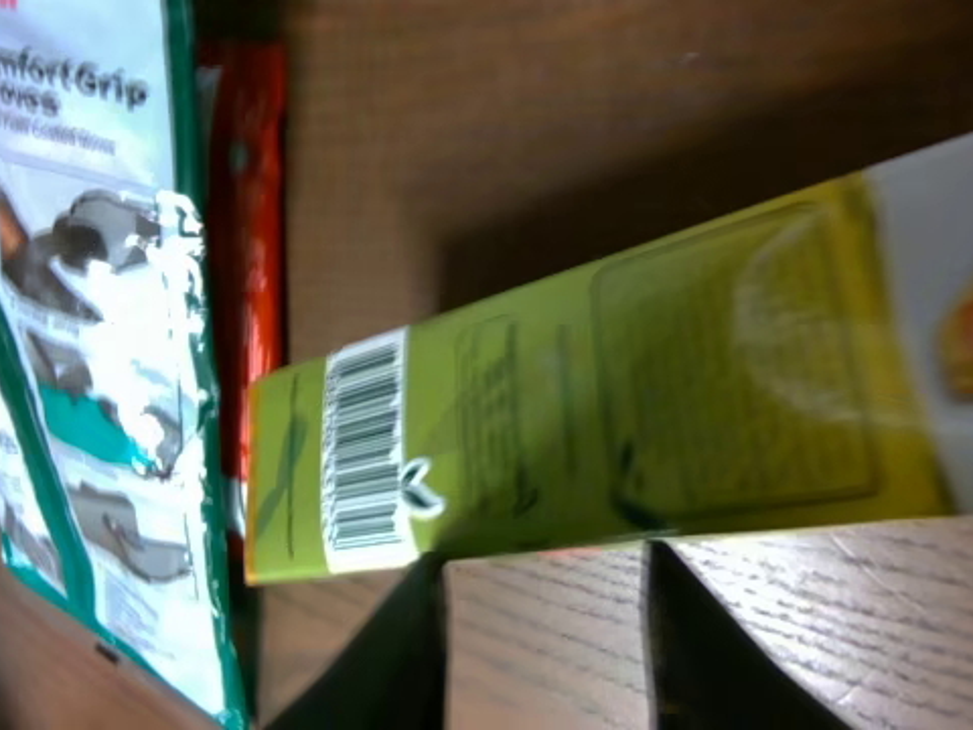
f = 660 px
estimated 3D distance, the package at (813, 366) to the barcode at (363, 514) = 7.9 centimeters
the barcode camera depth = 11.8 centimeters
estimated depth of the package at (813, 366) = 8.5 centimeters
